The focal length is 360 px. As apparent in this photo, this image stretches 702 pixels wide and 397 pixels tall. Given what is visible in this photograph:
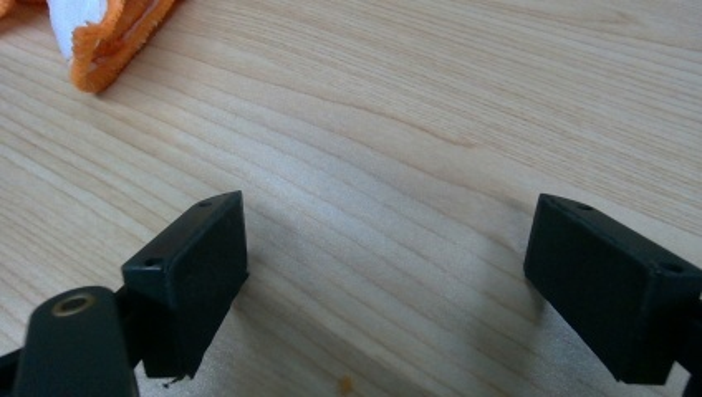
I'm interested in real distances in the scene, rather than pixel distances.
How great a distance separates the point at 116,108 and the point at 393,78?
0.332ft

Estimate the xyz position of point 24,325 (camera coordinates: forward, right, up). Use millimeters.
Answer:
(89, -81, -32)

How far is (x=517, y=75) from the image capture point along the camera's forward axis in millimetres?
136

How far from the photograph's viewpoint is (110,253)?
0.103 metres

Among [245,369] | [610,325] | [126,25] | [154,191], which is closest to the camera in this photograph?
[610,325]

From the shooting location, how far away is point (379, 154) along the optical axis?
11.9 centimetres

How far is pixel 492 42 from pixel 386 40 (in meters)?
0.043

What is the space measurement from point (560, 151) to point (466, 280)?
58 mm

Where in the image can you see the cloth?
(100, 42)

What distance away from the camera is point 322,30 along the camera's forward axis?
0.148m

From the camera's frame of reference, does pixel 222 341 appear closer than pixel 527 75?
Yes

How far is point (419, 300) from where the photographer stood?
0.096 metres

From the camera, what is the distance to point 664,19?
5.90 inches

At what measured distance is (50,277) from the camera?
0.328 feet

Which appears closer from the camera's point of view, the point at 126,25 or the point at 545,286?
the point at 545,286

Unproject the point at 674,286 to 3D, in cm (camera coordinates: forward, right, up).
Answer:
(5.7, 5.2, -1.4)

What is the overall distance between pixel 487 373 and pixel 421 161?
63mm

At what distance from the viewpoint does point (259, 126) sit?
0.408 feet
